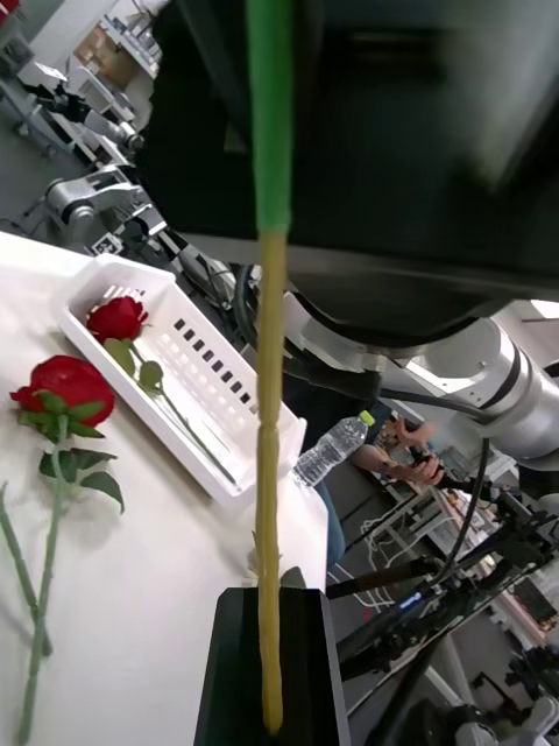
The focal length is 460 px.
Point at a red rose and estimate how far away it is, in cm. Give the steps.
Pixel: (117, 317)
Edges: (107, 303), (128, 338)
Size in pixels = √((128 − 107)² + (338 − 303)²) = 41 px
Real size ≈ 5.4 cm
Depth = focal length × real size / size in pixels = 460 × 5.4 / 41 = 60.6 cm
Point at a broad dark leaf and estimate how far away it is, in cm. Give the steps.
Pixel: (105, 483)
Edges: (88, 475), (122, 499)
Size in pixels = √((122 − 88)² + (499 − 475)²) = 42 px
Real size ≈ 3.7 cm
Depth = focal length × real size / size in pixels = 460 × 3.7 / 42 = 40.5 cm
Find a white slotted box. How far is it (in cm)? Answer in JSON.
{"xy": [209, 381], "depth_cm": 81.7}
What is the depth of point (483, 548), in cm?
109.9
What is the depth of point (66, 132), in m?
4.788
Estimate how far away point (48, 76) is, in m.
1.692
